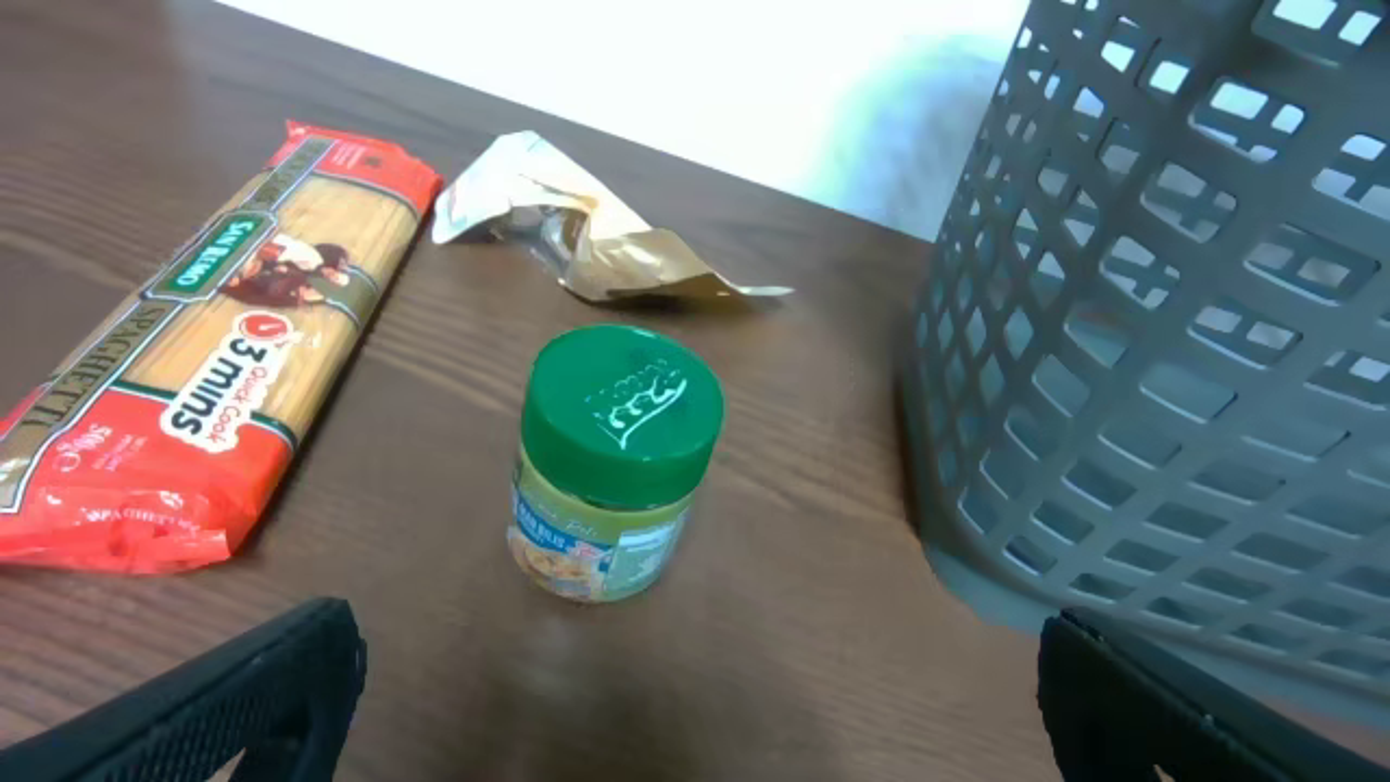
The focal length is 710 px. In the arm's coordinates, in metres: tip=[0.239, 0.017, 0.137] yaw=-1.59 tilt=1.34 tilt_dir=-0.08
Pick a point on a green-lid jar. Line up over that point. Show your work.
Green-lid jar: pixel (620, 465)
Where the gripper would land: below the picture
Offset right in the picture ~ -0.006 m
Offset up in the picture ~ 0.097 m
Picture right, in the arm's axes = (cos(yaw), sin(yaw)) = (cos(-1.59), sin(-1.59)) = (-0.019, -1.000)
Picture up, in the arm's axes = (-sin(yaw), cos(yaw)) = (1.000, -0.019)
Move = offset right * picture right + offset up * picture up = -0.006 * (-0.019, -1.000) + 0.097 * (1.000, -0.019) = (0.097, 0.004) m
New position = tip + move = (0.239, 0.017) + (0.097, 0.004) = (0.336, 0.021) m
Length of the move = sqrt(0.097**2 + 0.004**2) = 0.097 m
Lined up to begin with (within 0.02 m)? 0.097 >= 0.02, so no
